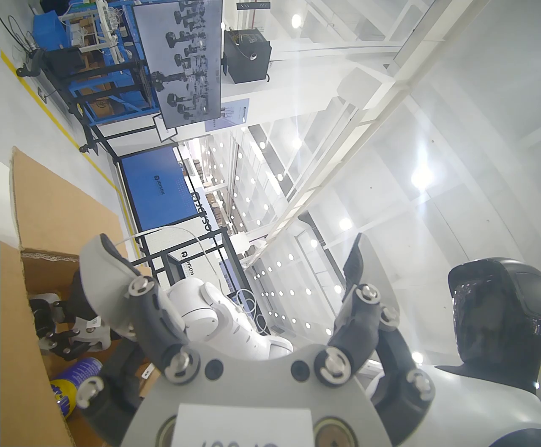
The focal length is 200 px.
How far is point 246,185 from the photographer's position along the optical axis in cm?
619.6

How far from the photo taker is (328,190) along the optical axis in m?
5.646

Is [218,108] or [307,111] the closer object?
[218,108]

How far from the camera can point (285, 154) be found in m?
5.414

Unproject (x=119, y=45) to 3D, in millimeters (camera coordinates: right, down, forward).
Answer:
(-1700, -2217, 2264)

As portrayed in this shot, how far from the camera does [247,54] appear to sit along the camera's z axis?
2889 millimetres

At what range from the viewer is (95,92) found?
2.272 m

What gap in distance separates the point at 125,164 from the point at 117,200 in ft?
2.822

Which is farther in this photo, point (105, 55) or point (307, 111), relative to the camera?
point (307, 111)

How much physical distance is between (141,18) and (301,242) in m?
5.720

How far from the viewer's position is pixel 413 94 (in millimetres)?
3957

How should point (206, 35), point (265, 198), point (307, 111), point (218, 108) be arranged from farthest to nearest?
point (265, 198) > point (307, 111) > point (218, 108) > point (206, 35)

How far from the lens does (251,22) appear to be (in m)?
3.588

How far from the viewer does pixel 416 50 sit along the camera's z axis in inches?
129.01

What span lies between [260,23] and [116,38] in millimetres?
2924

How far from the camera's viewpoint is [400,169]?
4296mm

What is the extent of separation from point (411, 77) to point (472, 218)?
3.043 meters

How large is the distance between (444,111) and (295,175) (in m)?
3.284

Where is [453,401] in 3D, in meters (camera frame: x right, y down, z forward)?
(0.289, 0.258, 0.261)

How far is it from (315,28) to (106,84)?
3.976m

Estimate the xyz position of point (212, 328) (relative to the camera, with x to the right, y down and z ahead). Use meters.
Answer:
(-0.082, 0.182, 0.360)

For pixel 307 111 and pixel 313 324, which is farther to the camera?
pixel 313 324

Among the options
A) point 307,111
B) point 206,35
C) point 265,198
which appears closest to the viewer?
point 206,35
